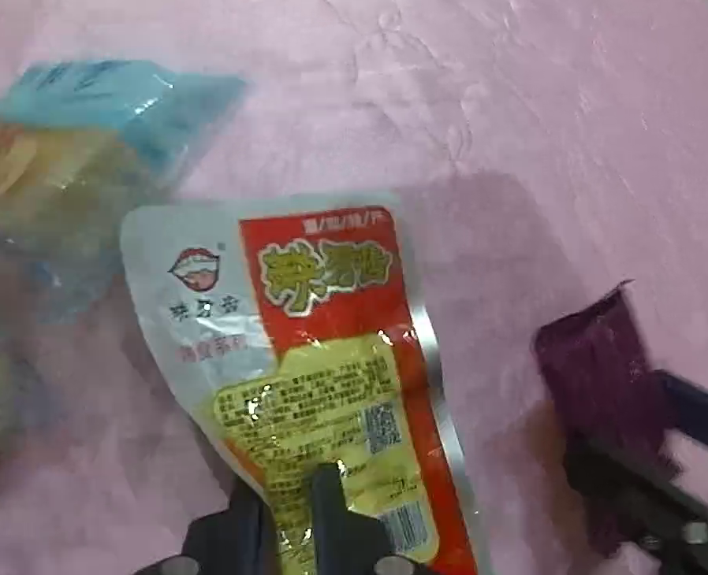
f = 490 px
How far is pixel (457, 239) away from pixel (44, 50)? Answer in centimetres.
18.4
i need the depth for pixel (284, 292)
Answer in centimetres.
12.7
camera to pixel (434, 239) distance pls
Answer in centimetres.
15.9
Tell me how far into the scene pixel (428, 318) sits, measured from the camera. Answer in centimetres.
14.0
